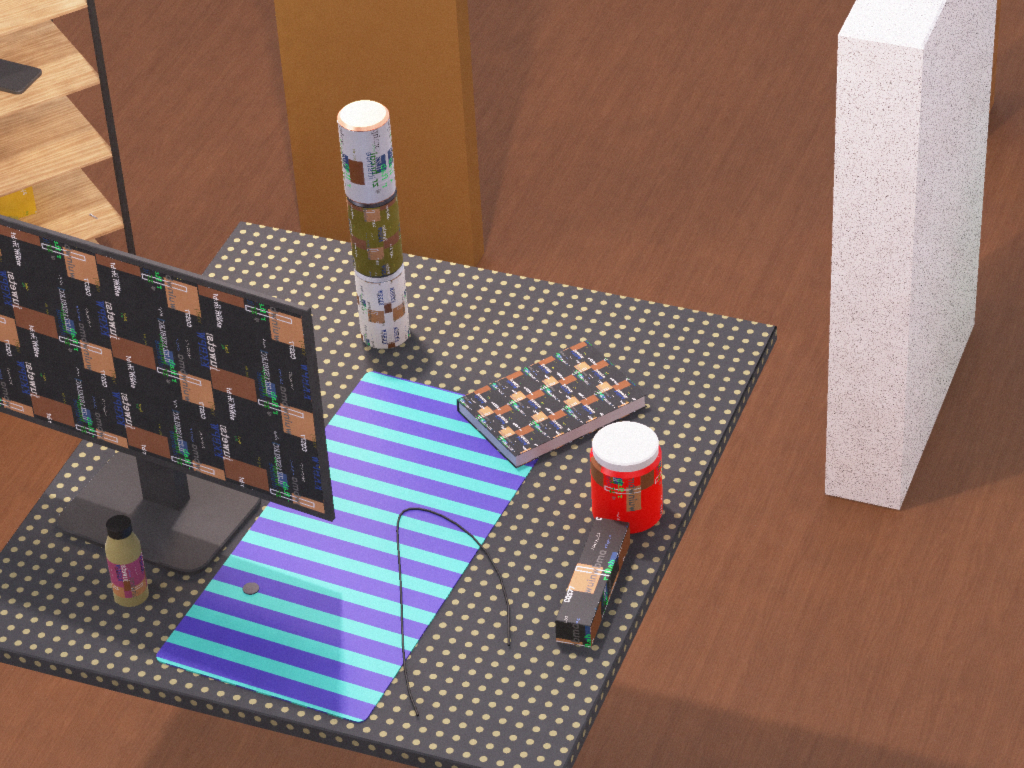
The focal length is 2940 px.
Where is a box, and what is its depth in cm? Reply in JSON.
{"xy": [592, 582], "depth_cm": 352.6}
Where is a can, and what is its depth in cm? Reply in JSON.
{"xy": [375, 237], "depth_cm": 381.4}
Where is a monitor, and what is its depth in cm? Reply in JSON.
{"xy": [162, 391], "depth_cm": 355.2}
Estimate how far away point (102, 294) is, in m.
3.50
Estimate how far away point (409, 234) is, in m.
5.37
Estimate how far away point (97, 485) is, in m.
3.74
